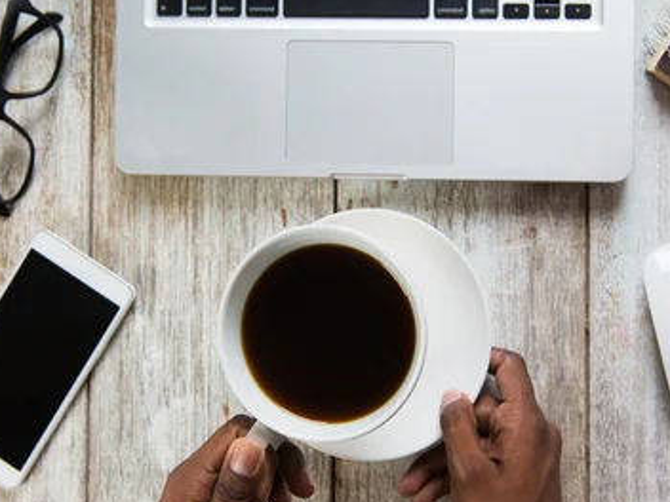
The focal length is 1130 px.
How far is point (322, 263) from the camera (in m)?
0.585
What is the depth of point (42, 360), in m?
0.701
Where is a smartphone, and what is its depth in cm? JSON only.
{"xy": [29, 360], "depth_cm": 70.2}
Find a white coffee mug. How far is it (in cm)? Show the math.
Position in the image: (240, 367)
Opposite edges: (303, 442), (309, 225)
Apparent size = √((309 - 303)² + (442 - 225)²) = 217 px
Real size ≈ 10.9 cm
Distance from the camera = focal length × real size / apparent size = 1130 × 10.9 / 217 = 56.8 cm
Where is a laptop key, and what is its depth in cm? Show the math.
Position in the image: (356, 2)
Opposite edges: (286, 2), (427, 2)
Apparent size = 427 - 286 = 141 px
Real size ≈ 8.3 cm
Distance from the camera = focal length × real size / apparent size = 1130 × 8.3 / 141 = 66.5 cm
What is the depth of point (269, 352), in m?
0.588
